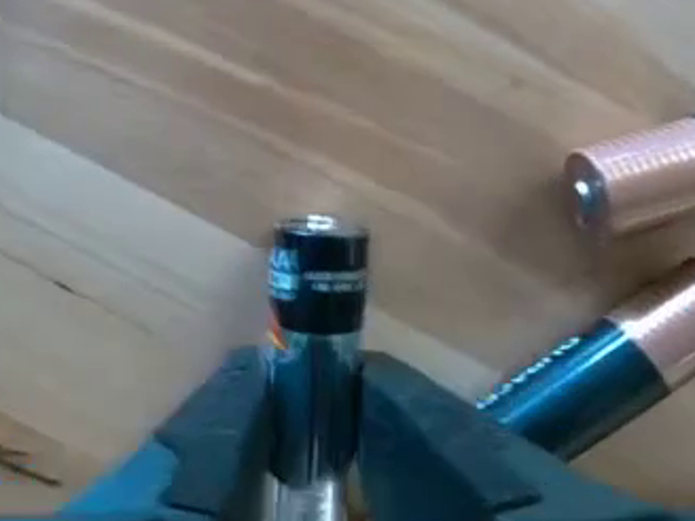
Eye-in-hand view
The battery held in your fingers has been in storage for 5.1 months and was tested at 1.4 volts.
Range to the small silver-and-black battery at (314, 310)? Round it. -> The camera is 0.09 m from the small silver-and-black battery at (314, 310).
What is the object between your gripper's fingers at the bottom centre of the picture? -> It is a cylindrical battery with a black band at its top end.
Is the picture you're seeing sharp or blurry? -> Somewhat blurry
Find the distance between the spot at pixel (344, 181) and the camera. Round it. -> Estimated at 0.10 m.
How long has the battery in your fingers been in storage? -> It has been in storage for 5.1 months.
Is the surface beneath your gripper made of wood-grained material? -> Yes, it is
